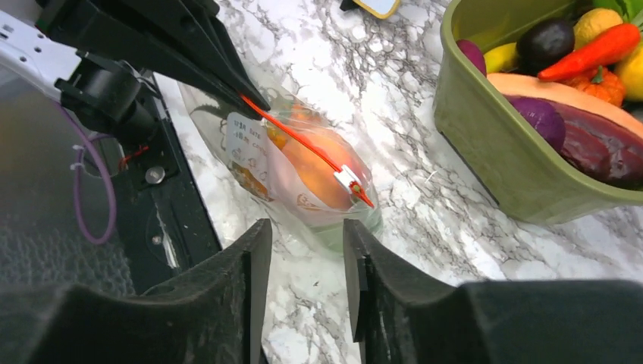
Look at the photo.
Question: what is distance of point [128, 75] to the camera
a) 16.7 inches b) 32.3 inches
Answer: a

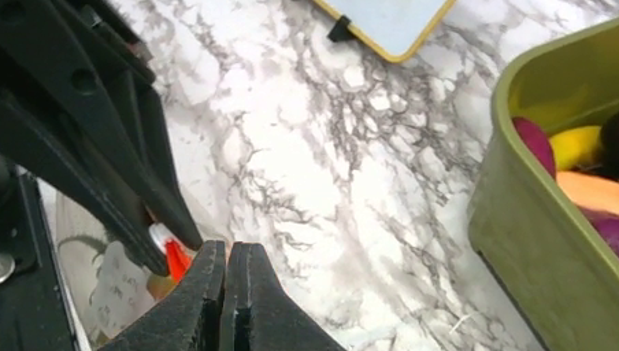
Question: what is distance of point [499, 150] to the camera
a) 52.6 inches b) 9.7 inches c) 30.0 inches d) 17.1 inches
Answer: d

